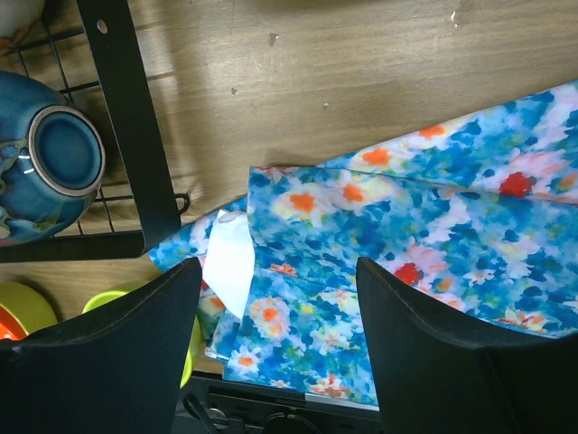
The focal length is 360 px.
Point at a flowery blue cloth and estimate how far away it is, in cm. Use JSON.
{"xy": [461, 203], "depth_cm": 23.9}
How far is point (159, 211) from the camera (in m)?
0.27
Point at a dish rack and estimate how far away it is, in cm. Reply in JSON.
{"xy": [107, 20], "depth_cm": 22.3}
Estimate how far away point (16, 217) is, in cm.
22.1
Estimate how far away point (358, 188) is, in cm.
25.9
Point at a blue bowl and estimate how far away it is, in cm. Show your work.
Position in the image: (51, 146)
Edges: (52, 90), (52, 234)
Apparent size = 234 - 90 = 144 px
Actual size ~ 9.8 cm
Depth = focal length * actual size / apparent size = 360 * 9.8 / 144 = 24.5 cm
